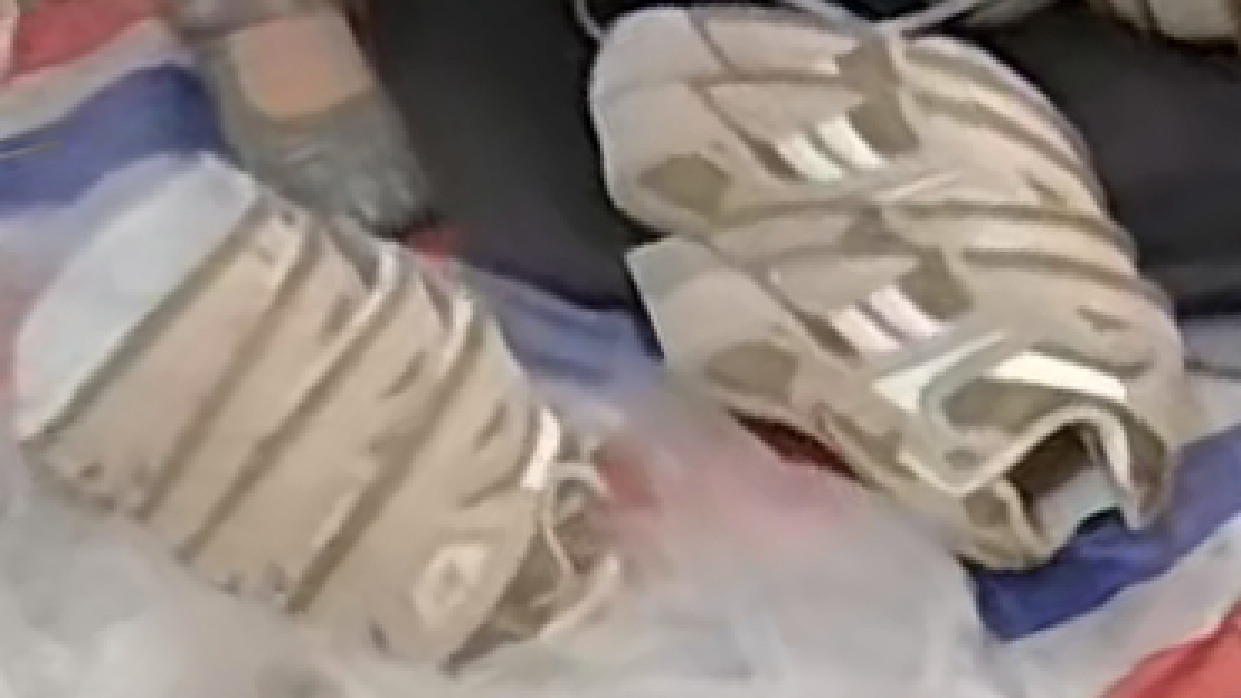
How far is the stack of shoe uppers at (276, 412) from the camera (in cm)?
98.6
